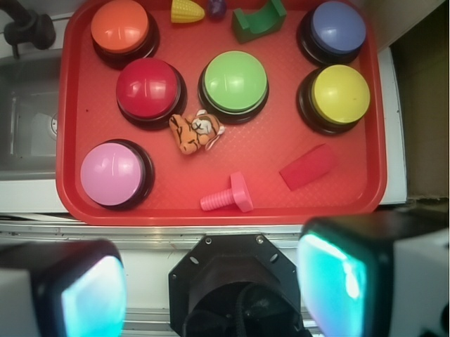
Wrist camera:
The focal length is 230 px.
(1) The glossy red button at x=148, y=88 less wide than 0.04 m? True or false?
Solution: False
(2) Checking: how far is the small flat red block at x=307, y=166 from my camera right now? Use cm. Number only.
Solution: 27.9
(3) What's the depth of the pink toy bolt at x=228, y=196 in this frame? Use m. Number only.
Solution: 0.261
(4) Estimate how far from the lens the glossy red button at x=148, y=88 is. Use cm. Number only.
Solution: 25.4
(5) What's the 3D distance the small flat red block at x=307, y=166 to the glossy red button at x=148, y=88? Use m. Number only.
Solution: 0.207
